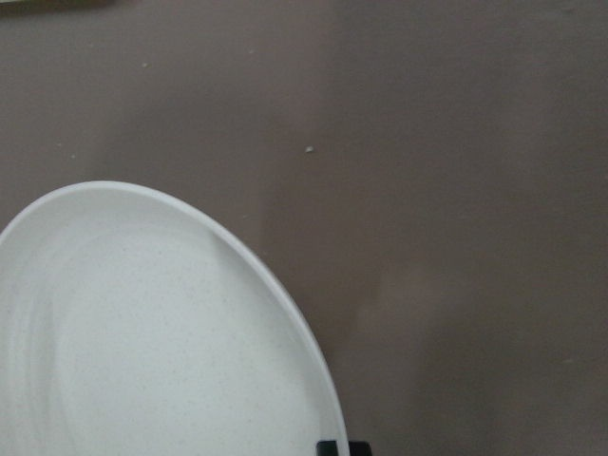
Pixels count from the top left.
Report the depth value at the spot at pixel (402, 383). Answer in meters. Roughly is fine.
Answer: 0.23
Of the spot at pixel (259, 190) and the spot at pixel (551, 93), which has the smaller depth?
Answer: spot at pixel (551, 93)
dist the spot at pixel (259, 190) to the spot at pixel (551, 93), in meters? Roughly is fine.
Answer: 0.15
